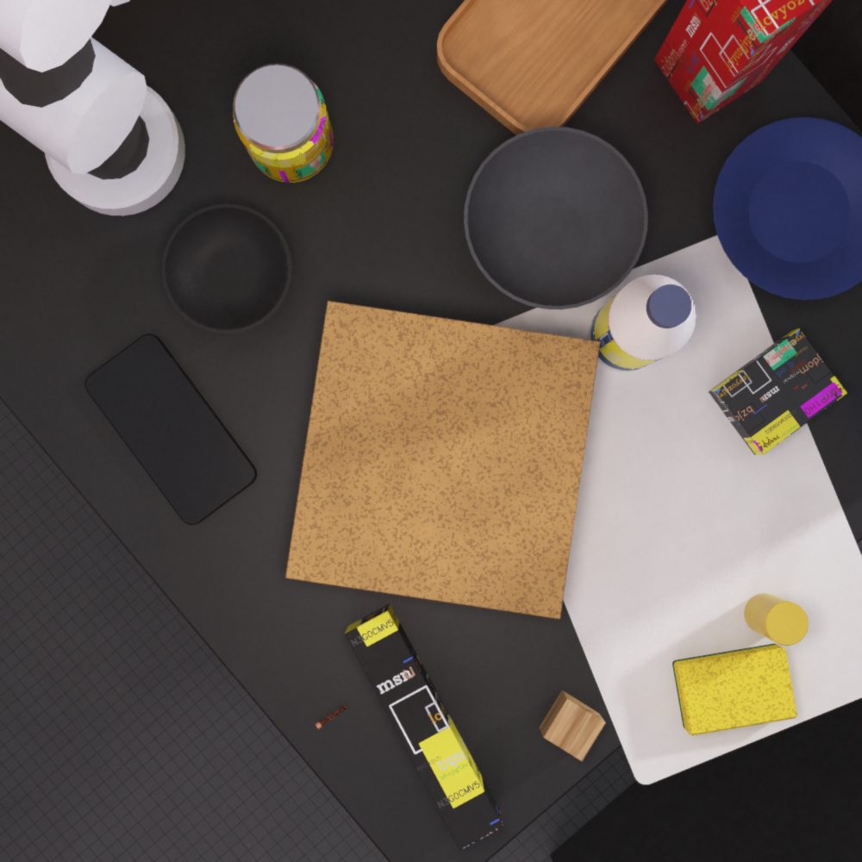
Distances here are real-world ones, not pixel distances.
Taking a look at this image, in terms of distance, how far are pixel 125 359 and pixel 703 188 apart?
20.71 inches

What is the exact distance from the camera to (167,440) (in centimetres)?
99.7

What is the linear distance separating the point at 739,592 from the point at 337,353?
40.4cm

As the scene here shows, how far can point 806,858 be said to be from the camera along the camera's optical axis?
50.70 inches

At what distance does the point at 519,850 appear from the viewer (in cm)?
187.0

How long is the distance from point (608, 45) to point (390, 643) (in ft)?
1.808

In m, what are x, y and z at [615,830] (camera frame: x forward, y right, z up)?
(1.758, 0.280, -0.609)

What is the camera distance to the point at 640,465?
39.57 inches

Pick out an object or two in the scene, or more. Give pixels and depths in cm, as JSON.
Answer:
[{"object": "cube", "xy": [571, 726], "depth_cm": 96.1}, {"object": "box", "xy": [777, 392], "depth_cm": 97.9}]

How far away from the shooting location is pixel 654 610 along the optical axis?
3.285 ft

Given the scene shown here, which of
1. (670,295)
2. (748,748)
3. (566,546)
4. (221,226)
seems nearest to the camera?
(670,295)

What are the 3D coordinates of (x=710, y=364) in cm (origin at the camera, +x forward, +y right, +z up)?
(100.8, 24.4, 5.8)

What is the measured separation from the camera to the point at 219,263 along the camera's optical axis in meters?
1.006

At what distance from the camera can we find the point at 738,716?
972 mm

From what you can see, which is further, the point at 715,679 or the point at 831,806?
the point at 831,806

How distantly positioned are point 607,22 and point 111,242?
1.560ft

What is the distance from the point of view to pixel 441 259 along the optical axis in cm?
101.0

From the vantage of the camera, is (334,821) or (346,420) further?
(334,821)
